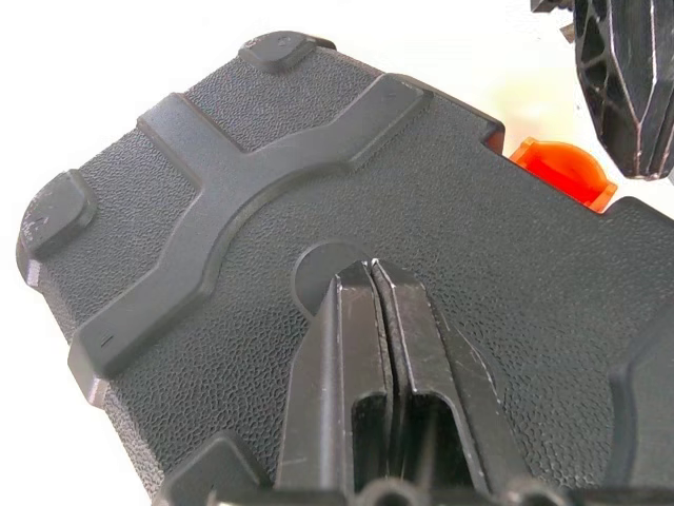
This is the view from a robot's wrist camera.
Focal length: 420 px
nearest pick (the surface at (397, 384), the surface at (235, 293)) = the surface at (397, 384)
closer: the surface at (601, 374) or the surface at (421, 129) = the surface at (601, 374)
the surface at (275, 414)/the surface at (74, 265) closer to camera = the surface at (275, 414)
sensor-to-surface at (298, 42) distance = 14.1 cm
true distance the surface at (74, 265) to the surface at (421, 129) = 11.9 cm
